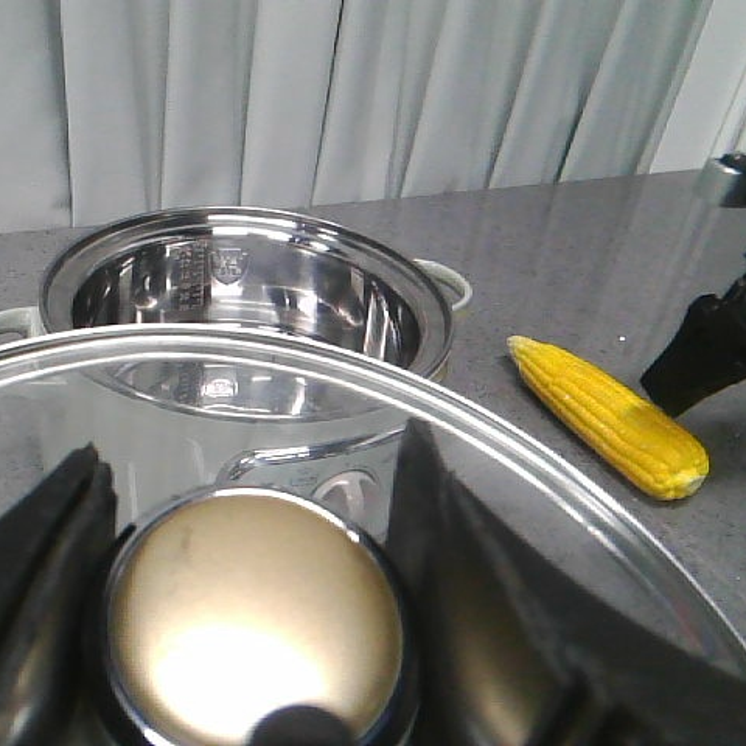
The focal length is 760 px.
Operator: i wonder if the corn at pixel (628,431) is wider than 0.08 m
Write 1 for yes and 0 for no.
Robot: 0
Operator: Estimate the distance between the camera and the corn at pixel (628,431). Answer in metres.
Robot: 0.522
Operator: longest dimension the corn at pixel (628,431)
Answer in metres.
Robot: 0.186
